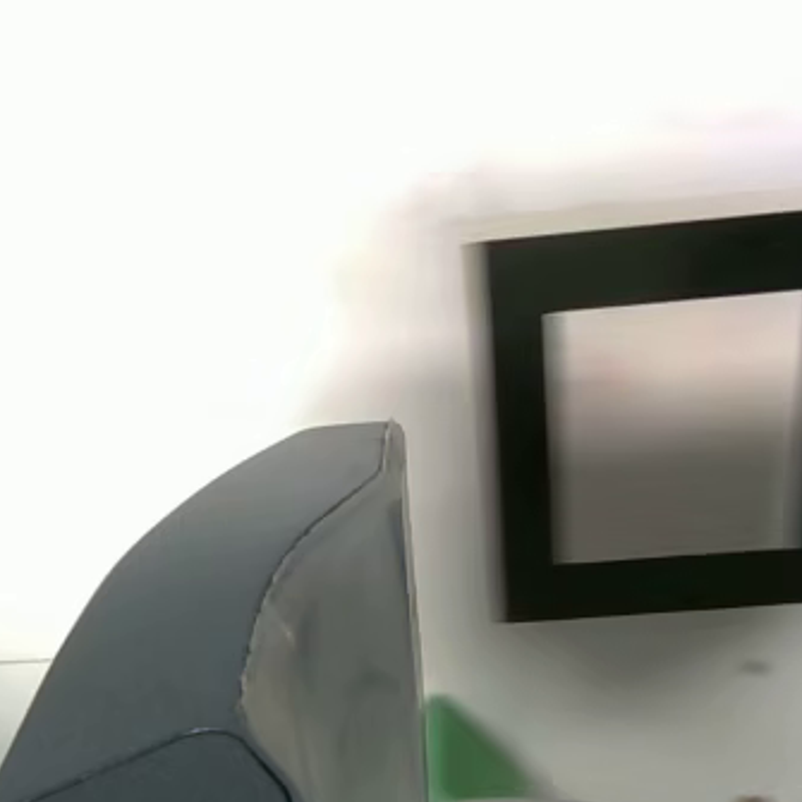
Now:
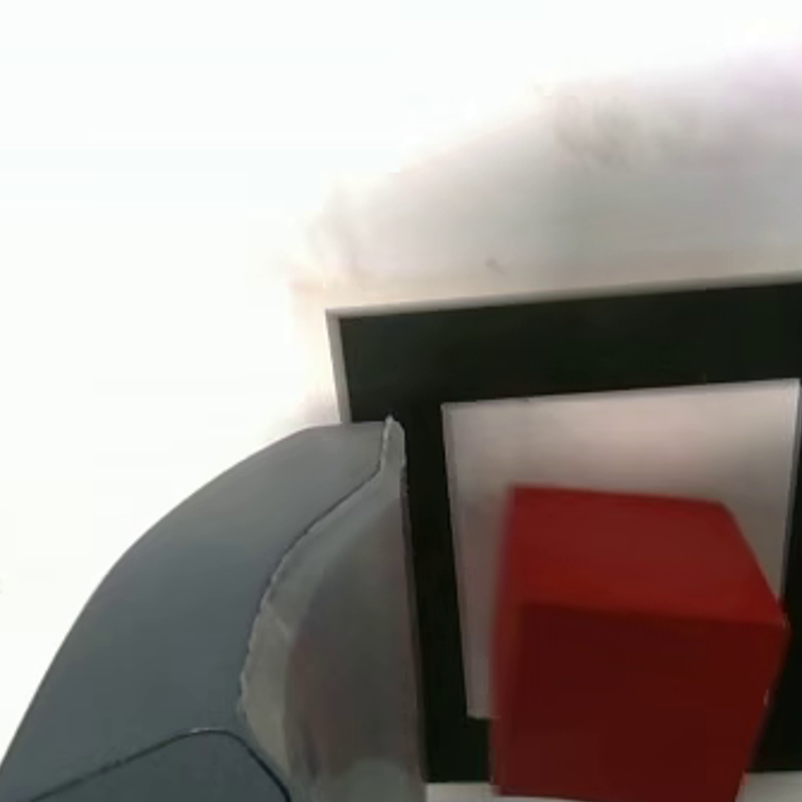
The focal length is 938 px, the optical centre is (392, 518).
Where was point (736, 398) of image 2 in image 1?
[765, 305]
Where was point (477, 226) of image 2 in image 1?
[581, 175]
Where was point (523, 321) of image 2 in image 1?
[611, 247]
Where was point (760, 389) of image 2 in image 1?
[783, 298]
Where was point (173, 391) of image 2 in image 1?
[343, 303]
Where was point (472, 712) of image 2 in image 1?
[558, 561]
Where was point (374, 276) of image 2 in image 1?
[503, 213]
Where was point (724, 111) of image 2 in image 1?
[762, 92]
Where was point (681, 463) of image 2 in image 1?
[723, 356]
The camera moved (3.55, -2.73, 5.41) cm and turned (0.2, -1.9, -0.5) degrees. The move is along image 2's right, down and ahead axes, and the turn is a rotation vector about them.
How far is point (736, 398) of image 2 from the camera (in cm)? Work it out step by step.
In image 1: (765, 305)
Lens distortion: small
Corrected for the turn = (765, 305) rotated by (-0.2, 1.9, 0.5) degrees = (803, 309)
Shift in y = 309 − 398 = -89 px
Pixels from centre = 309 − 518 = -209 px
Depth = (focal length × move down − pixels from centre × move ahead) ÷ shift = (938 × (-2.73) − (-209) × 5.41) ÷ (-89) = (-2560.74 − (-1130.69)) ÷ (-89) = -1430.05 ÷ (-89) = 16.1 cm
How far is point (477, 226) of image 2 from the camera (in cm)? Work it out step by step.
In image 1: (581, 175)
Lens distortion: small
Corrected for the turn = (581, 175) rotated by (-0.2, 1.9, 0.5) degrees = (616, 178)
Shift in x = 616 − 477 = 139 px
Pixels from centre = 616 − 392 = 224 px
Depth = (focal length × move right − pixels from centre × move ahead) ÷ shift = (938 × 3.55 − 224 × 5.41) ÷ 139 = (3329.9 − 1211.84) ÷ 139 = 2118.06 ÷ 139 = 15.2 cm
